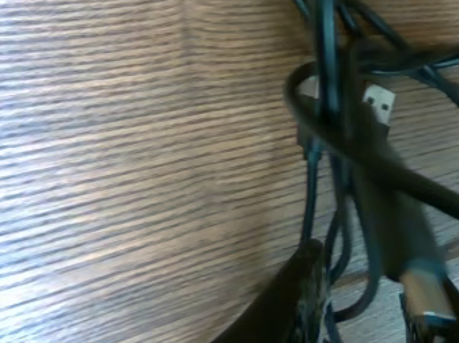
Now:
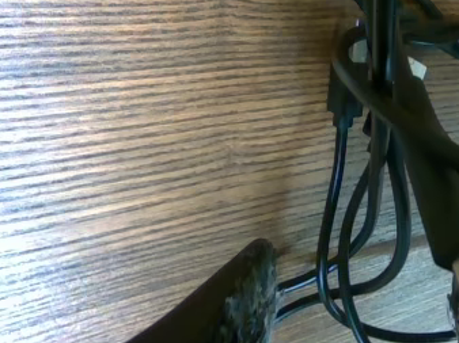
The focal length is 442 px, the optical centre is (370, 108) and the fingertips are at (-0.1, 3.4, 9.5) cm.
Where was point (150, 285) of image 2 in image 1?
[139, 327]
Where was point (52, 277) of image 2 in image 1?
[40, 328]
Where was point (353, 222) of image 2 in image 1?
[332, 251]
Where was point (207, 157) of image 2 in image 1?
[185, 199]
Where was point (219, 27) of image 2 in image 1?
[187, 74]
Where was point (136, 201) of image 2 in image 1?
[119, 247]
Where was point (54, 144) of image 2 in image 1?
[34, 199]
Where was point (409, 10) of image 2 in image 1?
[373, 41]
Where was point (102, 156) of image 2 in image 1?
[82, 207]
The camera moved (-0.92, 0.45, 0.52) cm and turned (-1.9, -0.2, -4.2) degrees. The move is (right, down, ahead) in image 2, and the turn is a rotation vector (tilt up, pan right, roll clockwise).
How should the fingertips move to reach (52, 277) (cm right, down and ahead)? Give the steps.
Same point in image 1: (40, 328)
Lens distortion: small
Corrected for the turn = (40, 328) rotated by (1.9, 0.2, 4.2) degrees = (33, 285)
Shift in x = 33 - 52 = -19 px
Pixels from centre = 33 - 370 = -337 px
Depth = (focal length * move right - pixels from centre * move ahead) / shift = (442 * (-0.92) - (-337) * 0.52) / (-19) = (-406.64 - (-175.24)) / (-19) = -231.4 / (-19) = 12.2 cm
Right of the camera = (x - centre x) * depth / focal length = (52 - 370) * 12.2 / 442 = -8.8 cm
Down from the camera = (y - centre y) * depth / focal length = (277 - 108) * 12.2 / 442 = 4.7 cm
From the fingertips = (right, down, depth) - fingertips = (-8.8, 4.7, 12.2) - (-0.1, 3.4, 9.5) = (-8.7, 1.3, 2.7) cm
Between the fingers? no
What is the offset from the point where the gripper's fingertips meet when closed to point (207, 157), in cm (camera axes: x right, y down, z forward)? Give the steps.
Same point in image 1: (185, 199)
Lens distortion: small
Corrected for the turn = (185, 199) rotated by (1.9, 0.2, 4.2) degrees = (182, 170)
Shift in x = 182 - 207 = -25 px
Pixels from centre = 182 - 370 = -188 px
Depth = (focal length * move right - pixels from centre * move ahead) / shift = (442 * (-0.92) - (-188) * 0.52) / (-25) = (-406.64 - (-97.76)) / (-25) = -308.88 / (-25) = 12.4 cm
Right of the camera = (x - centre x) * depth / focal length = (207 - 370) * 12.4 / 442 = -4.6 cm
Down from the camera = (y - centre y) * depth / focal length = (157 - 108) * 12.4 / 442 = 1.4 cm
From the fingertips = (right, down, depth) - fingertips = (-4.6, 1.4, 12.4) - (-0.1, 3.4, 9.5) = (-4.5, -2.0, 2.9) cm
Between the fingers? no
